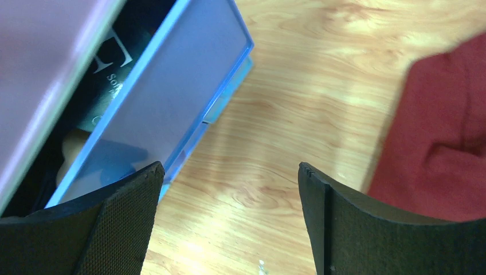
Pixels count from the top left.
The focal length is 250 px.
- Distance the end effector must still advance to draw even with the red cloth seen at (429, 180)?
- 1.1 cm
- Measure the sideways offset of the red cloth from the jaws.
(1) 14.6 cm to the left (2) 14.6 cm to the right
- (2)
